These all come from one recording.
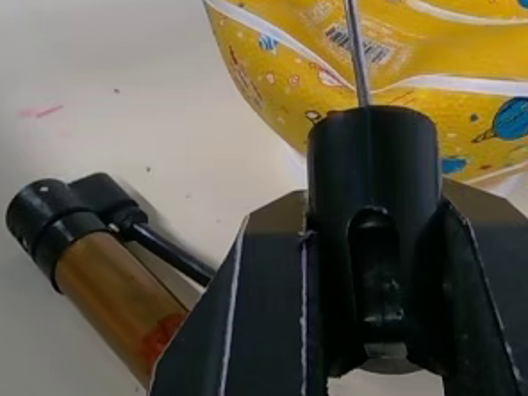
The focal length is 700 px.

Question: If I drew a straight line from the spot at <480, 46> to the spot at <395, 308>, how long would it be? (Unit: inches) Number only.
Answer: 7.1

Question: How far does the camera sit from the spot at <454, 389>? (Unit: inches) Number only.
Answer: 3.1

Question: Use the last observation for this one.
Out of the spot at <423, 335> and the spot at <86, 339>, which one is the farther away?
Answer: spot at <86, 339>

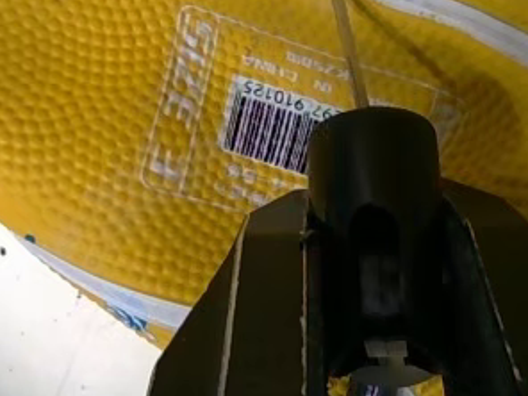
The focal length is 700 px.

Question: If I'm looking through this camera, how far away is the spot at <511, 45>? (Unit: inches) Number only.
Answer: 3.8

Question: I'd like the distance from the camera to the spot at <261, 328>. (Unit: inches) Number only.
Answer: 2.7

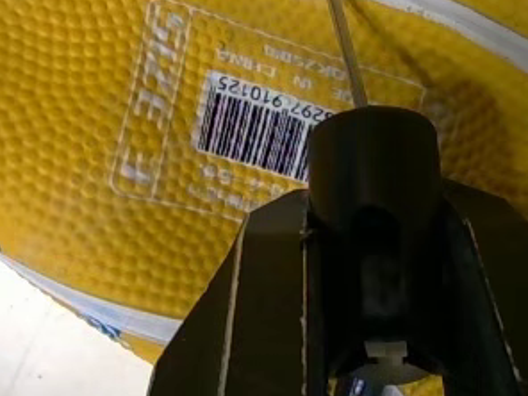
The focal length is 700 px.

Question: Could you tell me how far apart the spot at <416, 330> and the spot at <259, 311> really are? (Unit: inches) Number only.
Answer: 0.8

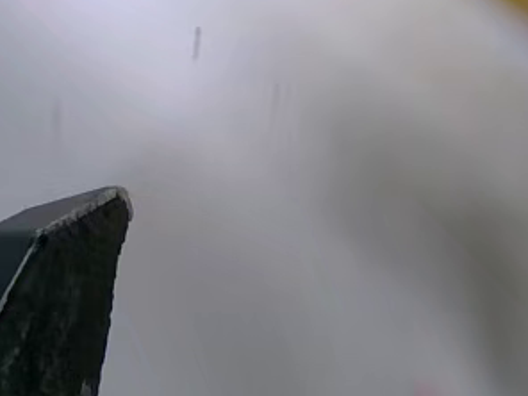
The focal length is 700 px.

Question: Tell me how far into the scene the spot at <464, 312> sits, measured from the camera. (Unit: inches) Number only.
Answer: 5.6

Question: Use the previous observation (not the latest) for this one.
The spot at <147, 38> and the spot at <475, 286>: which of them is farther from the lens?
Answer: spot at <147, 38>

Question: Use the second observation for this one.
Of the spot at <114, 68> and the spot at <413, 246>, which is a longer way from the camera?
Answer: spot at <114, 68>

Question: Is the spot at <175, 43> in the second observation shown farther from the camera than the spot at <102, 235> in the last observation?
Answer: Yes.

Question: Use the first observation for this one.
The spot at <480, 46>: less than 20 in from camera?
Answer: Yes.

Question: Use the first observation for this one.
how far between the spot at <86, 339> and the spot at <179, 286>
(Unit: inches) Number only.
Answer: 1.5

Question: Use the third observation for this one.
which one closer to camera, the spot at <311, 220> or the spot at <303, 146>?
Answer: spot at <311, 220>

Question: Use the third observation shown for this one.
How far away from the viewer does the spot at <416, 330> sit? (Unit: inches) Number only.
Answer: 3.2

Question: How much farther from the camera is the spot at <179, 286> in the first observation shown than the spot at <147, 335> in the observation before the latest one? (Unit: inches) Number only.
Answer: 6.5

